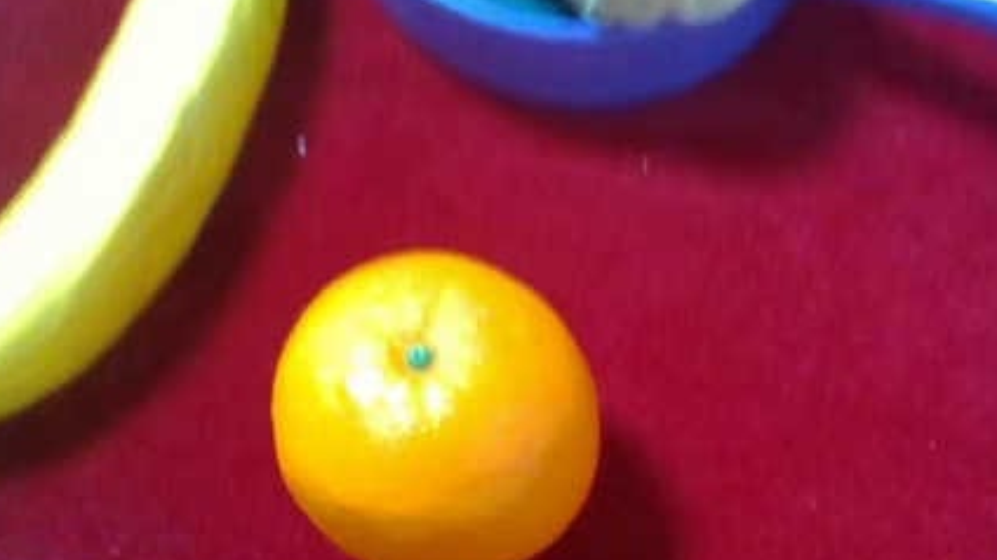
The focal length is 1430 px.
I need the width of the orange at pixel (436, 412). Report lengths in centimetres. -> 7.8 centimetres.
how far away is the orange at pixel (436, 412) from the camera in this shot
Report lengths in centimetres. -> 30.5 centimetres.
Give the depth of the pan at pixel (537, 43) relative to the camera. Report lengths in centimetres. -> 37.7 centimetres.
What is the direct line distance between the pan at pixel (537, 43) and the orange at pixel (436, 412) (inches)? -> 4.9 inches.
